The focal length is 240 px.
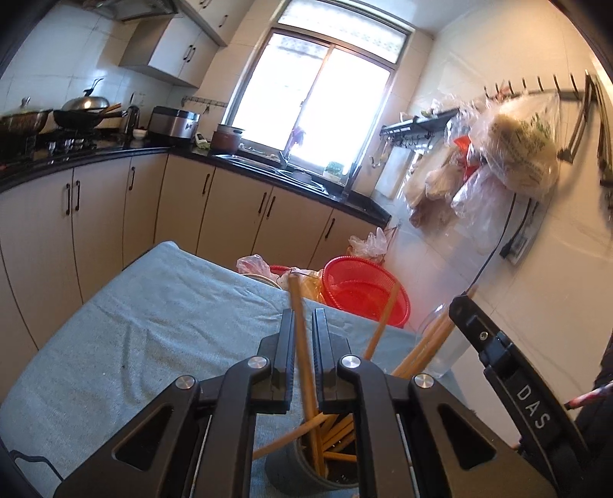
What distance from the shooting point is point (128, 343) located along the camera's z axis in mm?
217

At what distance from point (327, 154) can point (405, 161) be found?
0.69m

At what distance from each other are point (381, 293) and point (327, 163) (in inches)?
49.18

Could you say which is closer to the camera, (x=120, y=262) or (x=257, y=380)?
(x=257, y=380)

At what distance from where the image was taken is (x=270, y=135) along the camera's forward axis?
170.1cm

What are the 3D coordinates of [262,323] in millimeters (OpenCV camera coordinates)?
(-68, 110, 366)

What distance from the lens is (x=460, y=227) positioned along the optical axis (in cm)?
68.8

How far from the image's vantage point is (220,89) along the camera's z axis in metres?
1.45

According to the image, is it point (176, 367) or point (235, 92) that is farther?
point (235, 92)

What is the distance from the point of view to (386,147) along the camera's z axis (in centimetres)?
150.3

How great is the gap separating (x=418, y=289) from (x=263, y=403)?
89.9cm

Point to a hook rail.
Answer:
[536,90]

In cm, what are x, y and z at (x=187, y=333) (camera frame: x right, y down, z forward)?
(-16.0, 10.7, 28.3)

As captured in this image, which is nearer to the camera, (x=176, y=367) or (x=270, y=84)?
(x=176, y=367)

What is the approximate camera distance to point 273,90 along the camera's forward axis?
5.094 ft

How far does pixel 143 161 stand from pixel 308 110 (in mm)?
1271

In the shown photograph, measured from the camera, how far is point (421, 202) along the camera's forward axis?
2.898ft

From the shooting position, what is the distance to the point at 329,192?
146.4 centimetres
